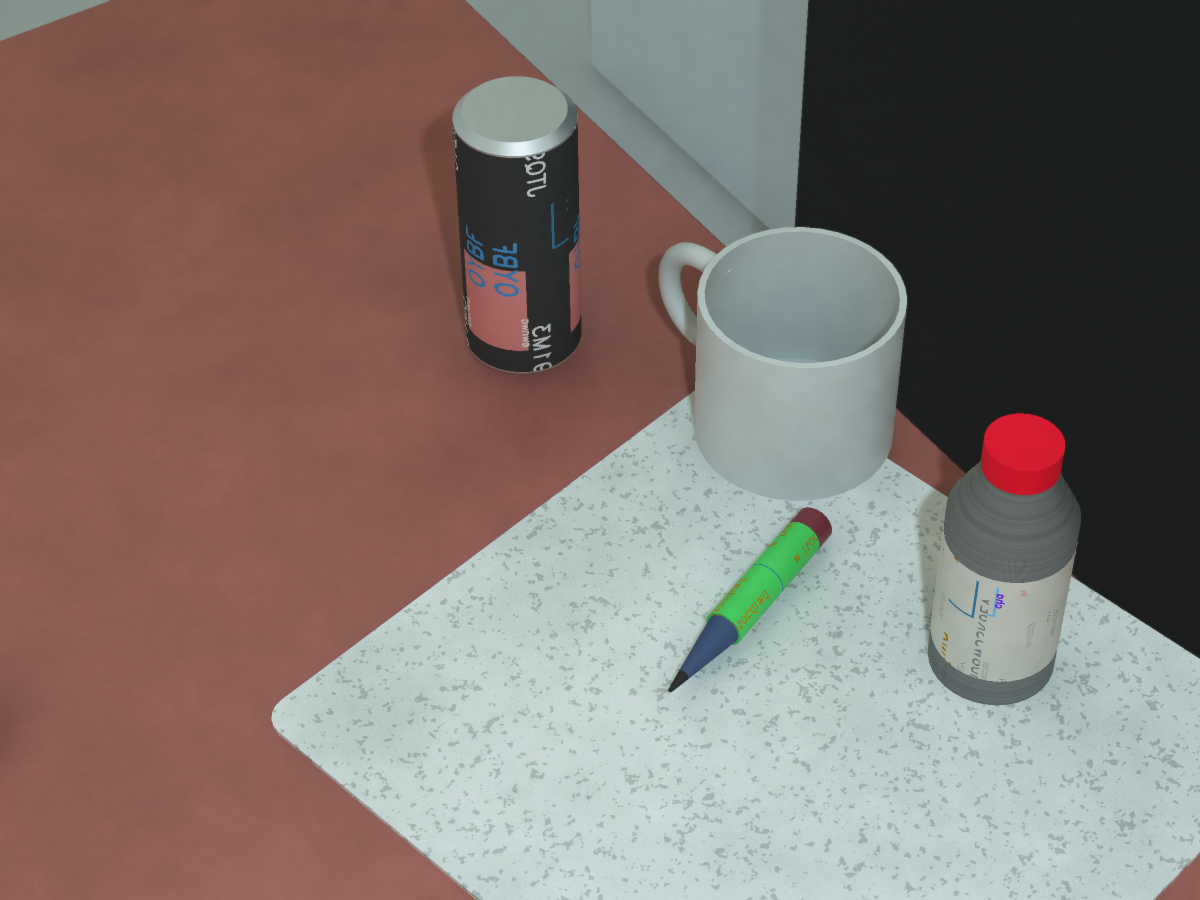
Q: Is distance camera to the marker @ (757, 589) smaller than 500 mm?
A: Nope
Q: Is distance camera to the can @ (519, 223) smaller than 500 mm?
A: Nope
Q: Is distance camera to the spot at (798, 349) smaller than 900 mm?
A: Nope
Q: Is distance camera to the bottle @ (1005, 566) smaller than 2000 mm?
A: Yep
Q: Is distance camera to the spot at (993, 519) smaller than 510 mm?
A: Nope
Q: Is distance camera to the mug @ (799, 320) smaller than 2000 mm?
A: Yep
